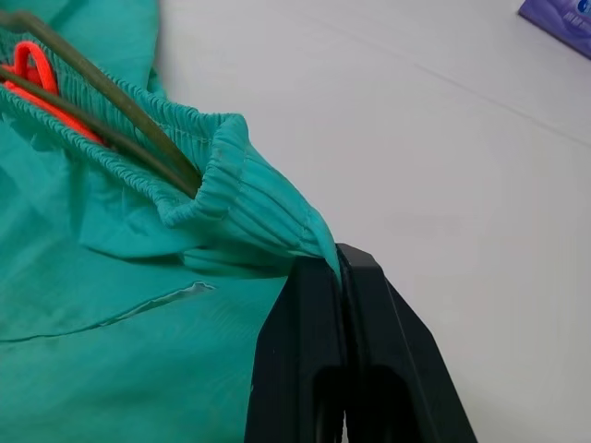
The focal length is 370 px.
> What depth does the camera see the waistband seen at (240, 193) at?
9 centimetres
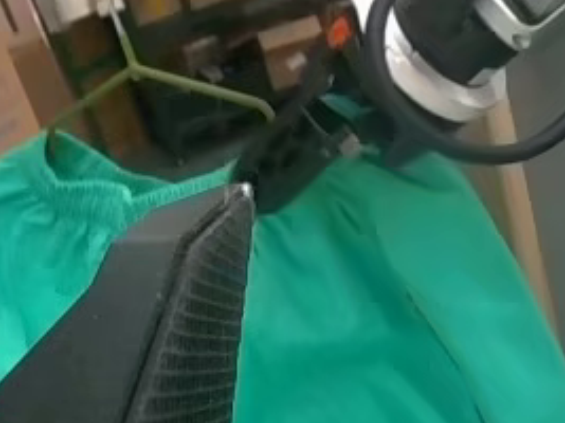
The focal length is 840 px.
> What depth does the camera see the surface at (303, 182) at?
33 centimetres
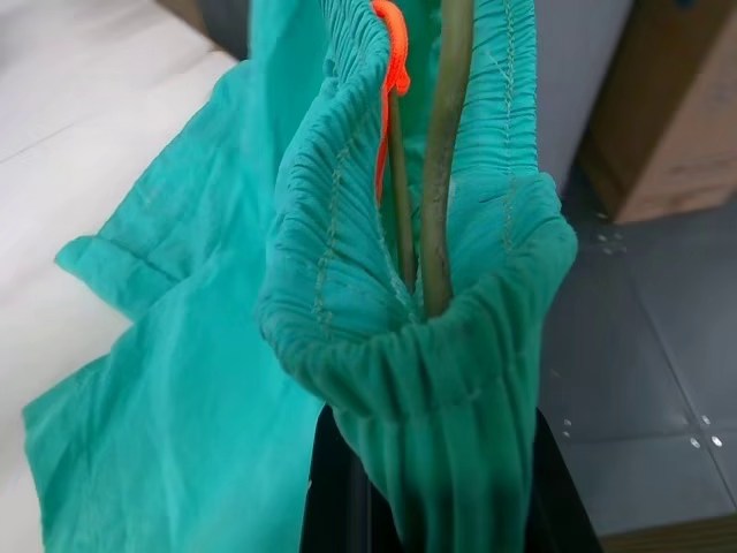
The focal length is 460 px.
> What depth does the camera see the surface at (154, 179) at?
32 centimetres
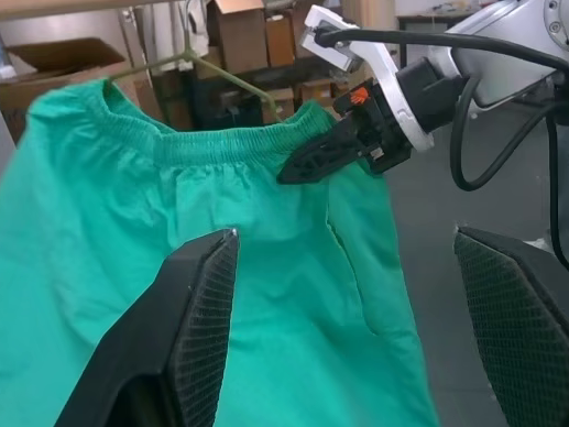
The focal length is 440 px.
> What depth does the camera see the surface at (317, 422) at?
31 centimetres
